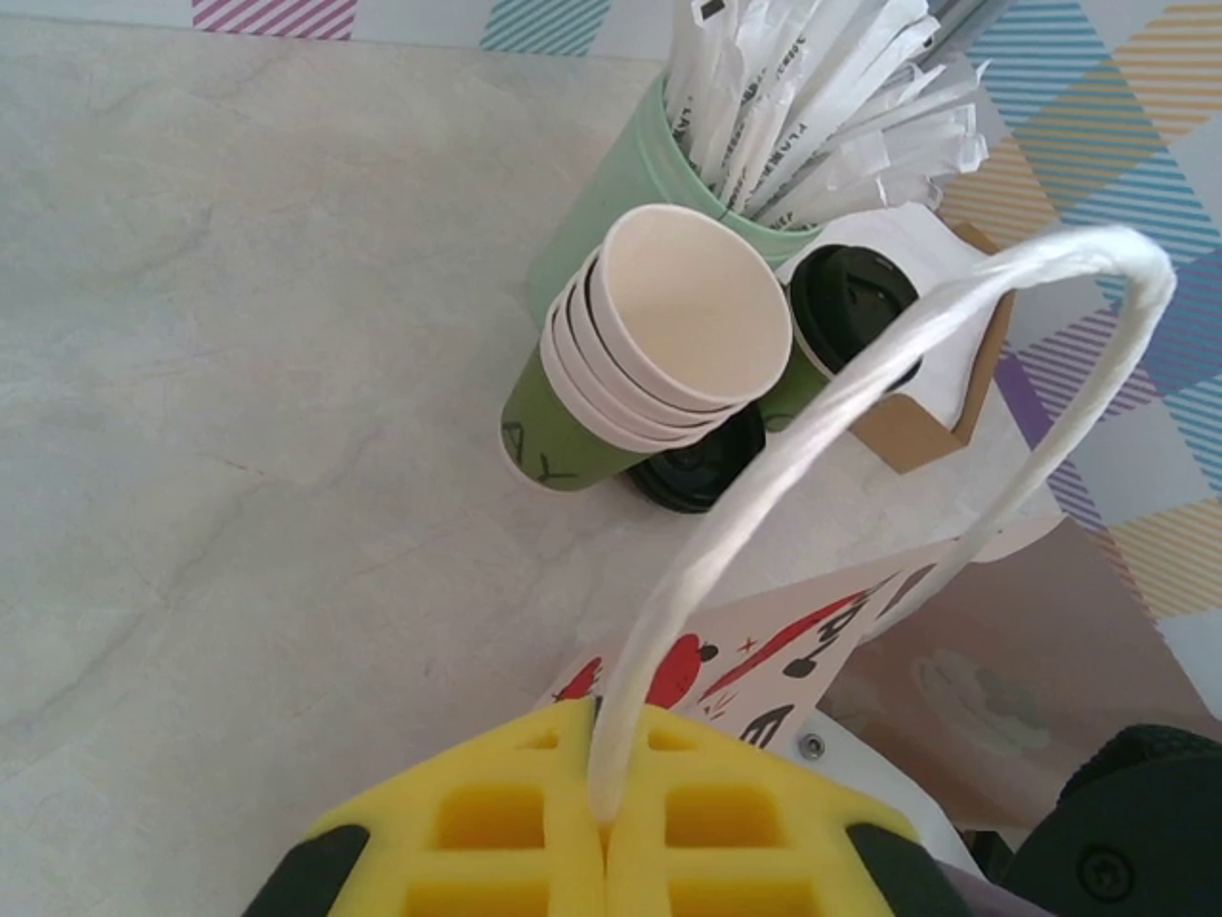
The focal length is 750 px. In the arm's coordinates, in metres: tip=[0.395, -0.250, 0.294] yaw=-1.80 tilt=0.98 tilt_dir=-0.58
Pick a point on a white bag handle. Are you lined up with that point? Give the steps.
White bag handle: at (711, 545)
Going straight down, the gripper lands at: (310, 797)
Gap right in the image ≈ -0.005 m (as if seen from straight overhead; perspective puts the point's pixel right of the landing spot)
Gap up in the image ≈ 0.014 m
Image right, in the arm's axes = (cos(yaw), sin(yaw)) = (cos(-1.80), sin(-1.80)) = (-0.227, -0.974)
Image up, in the arm's axes = (-sin(yaw), cos(yaw)) = (0.974, -0.227)
Move = gap right × image right + gap up × image up = -0.005 × (-0.227, -0.974) + 0.014 × (0.974, -0.227) = (0.015, 0.002) m
Goal = tip + move = (0.395, -0.250) + (0.015, 0.002) = (0.410, -0.248) m
Length of the move = √(0.015² + 0.002²) = 0.015 m
Lined up (within 0.02 m)? 0.015 < 0.02, so yes
